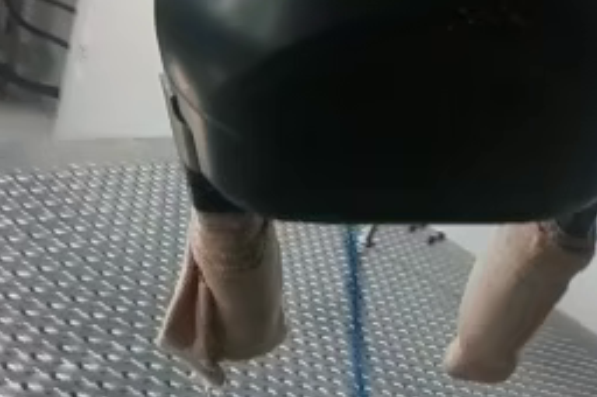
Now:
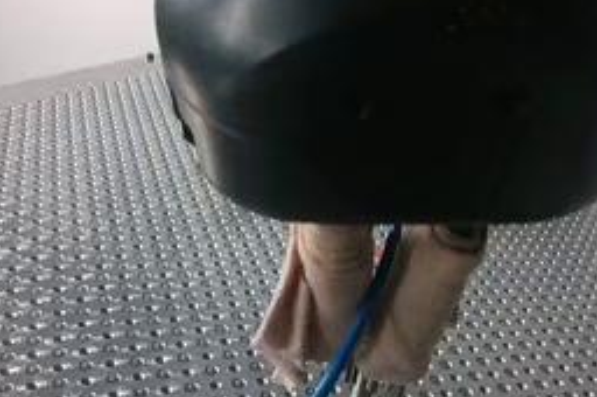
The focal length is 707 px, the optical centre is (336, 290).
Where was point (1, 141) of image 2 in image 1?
[127, 205]
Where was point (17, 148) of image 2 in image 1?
[142, 218]
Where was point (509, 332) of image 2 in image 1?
out of view
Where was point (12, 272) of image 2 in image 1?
[123, 379]
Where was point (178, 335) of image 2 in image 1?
out of view
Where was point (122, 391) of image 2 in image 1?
out of view
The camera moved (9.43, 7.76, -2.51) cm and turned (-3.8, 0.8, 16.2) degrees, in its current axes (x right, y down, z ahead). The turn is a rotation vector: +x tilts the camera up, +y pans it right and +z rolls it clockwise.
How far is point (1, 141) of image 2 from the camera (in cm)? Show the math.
In image 1: (127, 205)
Lens distortion: small
Corrected for the turn = (127, 205) rotated by (3.8, -0.8, -16.2) degrees = (92, 221)
Disparity in x = 92 - 1 = 91 px
Pixels from centre = 92 - 336 = -244 px
Depth = (focal length × move right - pixels from centre × move ahead) / disparity = (707 × 9.43 - (-244) × (-2.51)) / 91 = (6667.01 - 612.44) / 91 = 6054.57 / 91 = 66.5 cm
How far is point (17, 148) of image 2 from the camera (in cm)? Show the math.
In image 1: (142, 218)
Lens distortion: small
Corrected for the turn = (142, 218) rotated by (3.8, -0.8, -16.2) degrees = (111, 230)
Disparity in x = 111 - 17 = 94 px
Pixels from centre = 111 - 336 = -225 px
Depth = (focal length × move right - pixels from centre × move ahead) / disparity = (707 × 9.43 - (-225) × (-2.51)) / 94 = (6667.01 - 564.75) / 94 = 6102.26 / 94 = 64.9 cm
